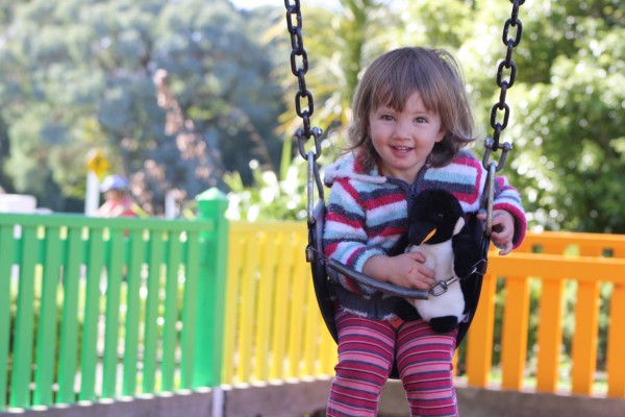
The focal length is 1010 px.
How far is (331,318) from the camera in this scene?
2.69 metres

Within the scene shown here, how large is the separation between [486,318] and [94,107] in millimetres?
34447

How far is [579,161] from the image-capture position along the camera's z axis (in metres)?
8.60

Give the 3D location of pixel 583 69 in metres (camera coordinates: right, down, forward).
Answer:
(2.26, -1.16, 8.44)

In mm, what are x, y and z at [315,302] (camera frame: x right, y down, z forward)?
(14, 524, 5629)

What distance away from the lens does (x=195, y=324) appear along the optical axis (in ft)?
16.6

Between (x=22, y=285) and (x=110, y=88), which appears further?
(x=110, y=88)

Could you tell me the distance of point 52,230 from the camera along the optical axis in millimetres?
4367

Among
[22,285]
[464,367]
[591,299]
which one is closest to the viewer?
[22,285]

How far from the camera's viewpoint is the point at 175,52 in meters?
38.3

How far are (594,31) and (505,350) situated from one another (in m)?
4.59

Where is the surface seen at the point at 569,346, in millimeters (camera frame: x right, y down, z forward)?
(2041, 1097, 8055)

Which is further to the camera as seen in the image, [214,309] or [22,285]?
[214,309]

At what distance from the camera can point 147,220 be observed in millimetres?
4777

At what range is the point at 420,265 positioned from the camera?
2559mm

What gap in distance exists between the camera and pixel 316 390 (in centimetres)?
557

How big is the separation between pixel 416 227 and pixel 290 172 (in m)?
5.91

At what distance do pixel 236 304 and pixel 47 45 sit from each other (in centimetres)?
3667

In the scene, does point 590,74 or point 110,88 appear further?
point 110,88

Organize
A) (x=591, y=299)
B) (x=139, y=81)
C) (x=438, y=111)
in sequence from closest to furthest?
(x=438, y=111) < (x=591, y=299) < (x=139, y=81)

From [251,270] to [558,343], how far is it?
1616 millimetres

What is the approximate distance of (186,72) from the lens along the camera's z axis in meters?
37.9

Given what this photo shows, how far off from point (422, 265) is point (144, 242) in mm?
2477
